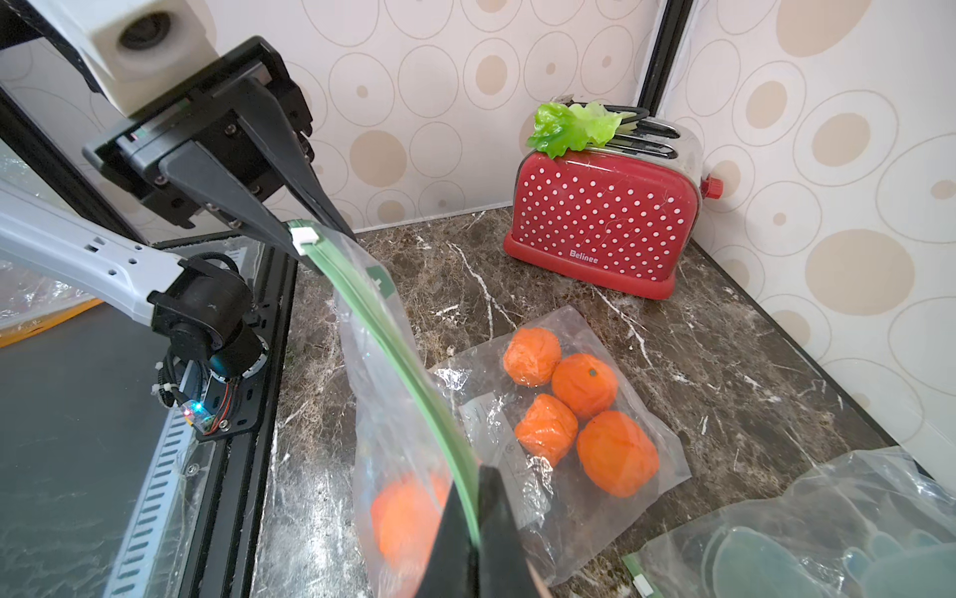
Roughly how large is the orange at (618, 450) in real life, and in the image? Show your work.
Physical size ≈ 6.8 cm
Edges: (589, 477), (641, 430)
Size in the image = √((641 - 589)² + (477 - 430)²) = 70 px
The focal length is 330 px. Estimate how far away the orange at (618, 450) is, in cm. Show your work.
Depth = focal length × physical size / size in the image = 330 × 6.8 / 70 = 32.1 cm
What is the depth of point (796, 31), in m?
0.438
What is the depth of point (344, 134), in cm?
59.3
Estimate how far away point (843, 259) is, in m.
0.438
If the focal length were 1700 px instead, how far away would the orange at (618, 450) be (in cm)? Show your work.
Depth = focal length × physical size / size in the image = 1700 × 6.8 / 70 = 165.1 cm
